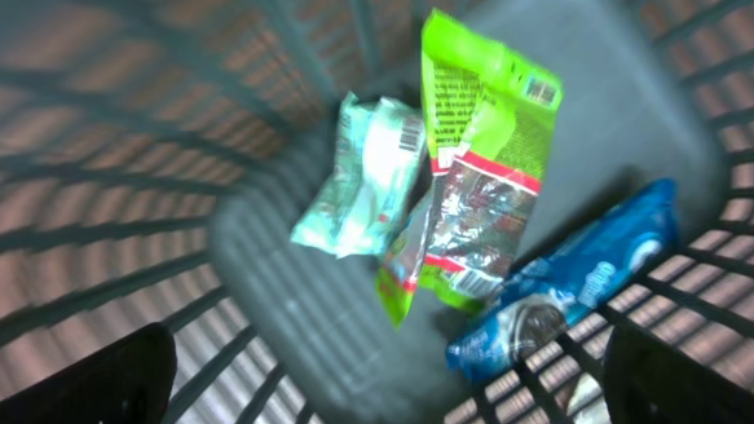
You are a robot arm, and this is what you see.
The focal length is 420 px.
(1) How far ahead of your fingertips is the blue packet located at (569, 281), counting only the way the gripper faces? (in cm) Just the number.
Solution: 15.9
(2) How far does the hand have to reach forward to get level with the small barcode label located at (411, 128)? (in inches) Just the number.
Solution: 8.1
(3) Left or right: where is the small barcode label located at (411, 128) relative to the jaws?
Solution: right
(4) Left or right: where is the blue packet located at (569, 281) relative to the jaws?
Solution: right
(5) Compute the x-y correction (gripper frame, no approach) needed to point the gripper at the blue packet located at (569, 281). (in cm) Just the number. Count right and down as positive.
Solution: [12.6, 10.1]
